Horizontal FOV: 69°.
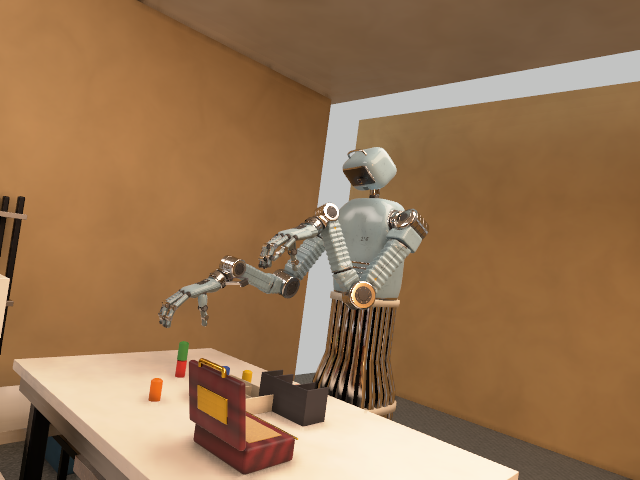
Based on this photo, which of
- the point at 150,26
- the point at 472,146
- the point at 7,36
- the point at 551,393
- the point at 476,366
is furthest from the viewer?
the point at 472,146

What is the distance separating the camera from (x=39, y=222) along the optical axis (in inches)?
102.24

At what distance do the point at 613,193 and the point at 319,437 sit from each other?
10.105ft

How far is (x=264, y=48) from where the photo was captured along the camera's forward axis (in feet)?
10.99

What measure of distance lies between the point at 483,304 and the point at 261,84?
2493mm

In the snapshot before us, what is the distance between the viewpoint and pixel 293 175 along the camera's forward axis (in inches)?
155.72

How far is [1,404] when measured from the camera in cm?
160.8

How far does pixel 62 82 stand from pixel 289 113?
173.3 cm

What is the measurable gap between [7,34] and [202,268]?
1.76 metres

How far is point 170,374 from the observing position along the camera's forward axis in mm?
1462

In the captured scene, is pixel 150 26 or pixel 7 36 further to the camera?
pixel 150 26

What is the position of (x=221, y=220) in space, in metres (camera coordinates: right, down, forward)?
(-0.729, -0.144, 3.463)

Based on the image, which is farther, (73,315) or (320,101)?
(320,101)

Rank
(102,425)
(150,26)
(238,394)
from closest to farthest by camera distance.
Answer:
(238,394)
(102,425)
(150,26)

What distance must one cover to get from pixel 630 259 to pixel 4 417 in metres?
3.54

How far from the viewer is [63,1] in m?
2.61

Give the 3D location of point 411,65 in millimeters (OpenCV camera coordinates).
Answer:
(647, -1235, 3311)

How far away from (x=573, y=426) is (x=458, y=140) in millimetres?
2407

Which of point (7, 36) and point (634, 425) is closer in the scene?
point (7, 36)

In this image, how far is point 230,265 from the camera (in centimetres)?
154.8

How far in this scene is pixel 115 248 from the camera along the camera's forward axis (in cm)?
291.1

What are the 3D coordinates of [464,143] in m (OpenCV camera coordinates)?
(1.262, -0.843, 4.086)

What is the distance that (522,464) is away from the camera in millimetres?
3011
